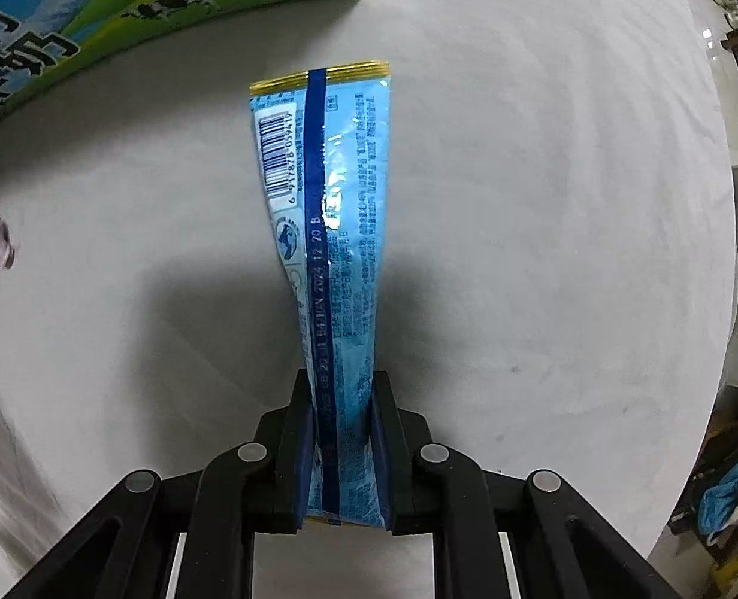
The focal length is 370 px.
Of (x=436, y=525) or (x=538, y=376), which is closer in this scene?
(x=436, y=525)

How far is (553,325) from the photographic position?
12.4cm

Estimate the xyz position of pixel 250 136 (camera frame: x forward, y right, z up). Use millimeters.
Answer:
(111, -40, 55)

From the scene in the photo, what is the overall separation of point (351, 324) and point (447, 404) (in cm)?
5.3

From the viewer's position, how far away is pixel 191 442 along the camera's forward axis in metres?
0.13

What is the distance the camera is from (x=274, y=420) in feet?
0.30

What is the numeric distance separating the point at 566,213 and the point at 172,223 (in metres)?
0.14

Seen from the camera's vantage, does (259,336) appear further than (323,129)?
Yes

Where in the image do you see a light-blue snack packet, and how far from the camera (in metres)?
(326, 192), 0.099 metres

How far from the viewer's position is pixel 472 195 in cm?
11.6

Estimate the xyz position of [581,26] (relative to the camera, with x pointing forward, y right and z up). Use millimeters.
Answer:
(102, 91, 111)

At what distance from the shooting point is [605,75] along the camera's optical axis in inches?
4.17

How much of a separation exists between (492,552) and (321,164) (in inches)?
3.97

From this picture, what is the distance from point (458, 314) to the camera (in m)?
0.12

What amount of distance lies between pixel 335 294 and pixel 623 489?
181mm

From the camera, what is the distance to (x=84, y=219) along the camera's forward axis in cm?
11.4

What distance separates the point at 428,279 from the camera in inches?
4.75

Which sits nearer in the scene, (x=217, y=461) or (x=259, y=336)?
(x=217, y=461)
